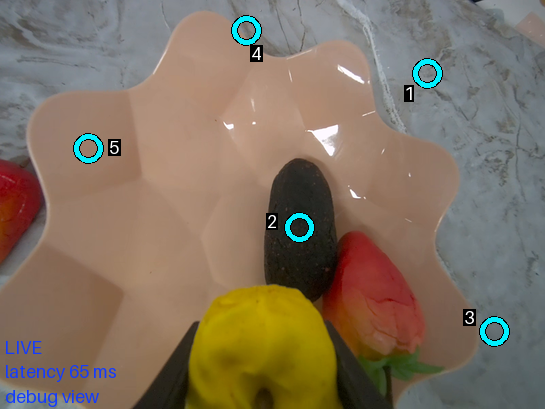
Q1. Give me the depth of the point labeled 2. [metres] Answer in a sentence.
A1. The distance between the lens and the point labeled 2 is 0.141 meters.

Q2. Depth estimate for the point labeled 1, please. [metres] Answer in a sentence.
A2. The camera is separated from the point labeled 1 by 0.256 meters.

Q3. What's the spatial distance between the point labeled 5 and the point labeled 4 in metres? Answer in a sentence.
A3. A string stretched from the point labeled 5 to the point labeled 4 would measure 0.176 meters.

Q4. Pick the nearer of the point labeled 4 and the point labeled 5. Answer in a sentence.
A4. Looking at the point labeled 4 and the point labeled 5, the camera sits closer to the point labeled 5.

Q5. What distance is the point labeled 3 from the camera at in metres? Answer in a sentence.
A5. The point labeled 3 lies at roughly 0.220 meters from the camera.

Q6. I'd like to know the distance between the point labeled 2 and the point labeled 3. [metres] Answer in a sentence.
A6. The point labeled 2 and the point labeled 3 sit about 0.221 meters from each other.

